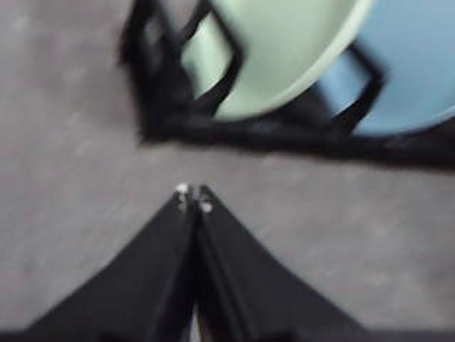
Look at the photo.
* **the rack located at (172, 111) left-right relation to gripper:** Left.
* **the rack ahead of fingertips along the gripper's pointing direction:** 30.1 centimetres.
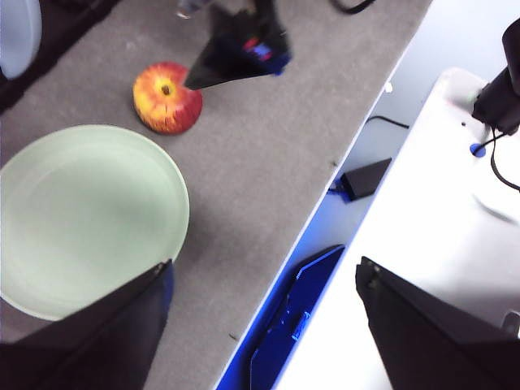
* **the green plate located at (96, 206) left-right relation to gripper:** Left.
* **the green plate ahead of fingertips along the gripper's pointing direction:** 24.7 centimetres.
